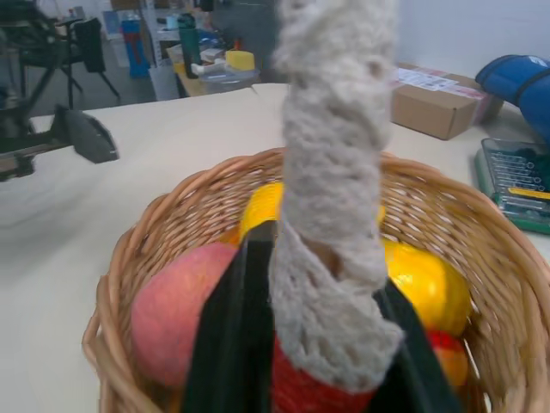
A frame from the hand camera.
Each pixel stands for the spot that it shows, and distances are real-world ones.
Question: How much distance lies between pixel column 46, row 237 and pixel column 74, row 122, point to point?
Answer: 16.9 centimeters

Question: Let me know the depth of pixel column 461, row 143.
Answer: 48.6 centimeters

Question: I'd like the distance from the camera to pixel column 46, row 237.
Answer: 32.3 centimeters

